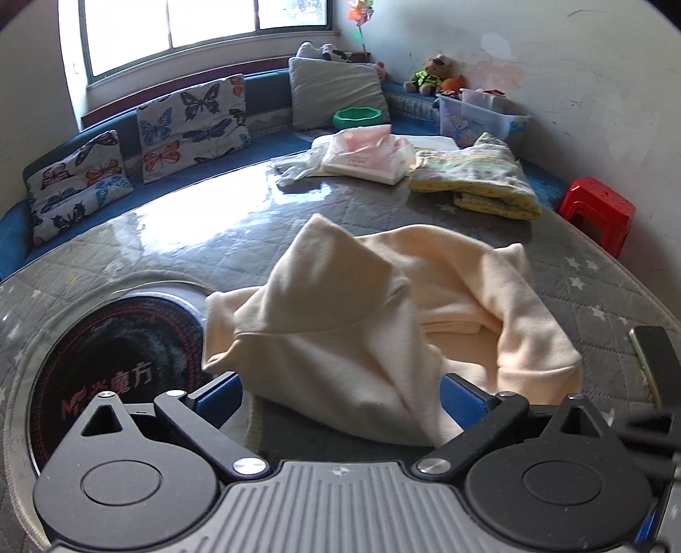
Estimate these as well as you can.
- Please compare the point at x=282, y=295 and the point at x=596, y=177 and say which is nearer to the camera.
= point at x=282, y=295
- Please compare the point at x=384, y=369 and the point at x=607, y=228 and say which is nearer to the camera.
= point at x=384, y=369
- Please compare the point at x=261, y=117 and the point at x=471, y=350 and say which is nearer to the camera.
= point at x=471, y=350
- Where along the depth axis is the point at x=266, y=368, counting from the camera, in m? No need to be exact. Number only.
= 0.20
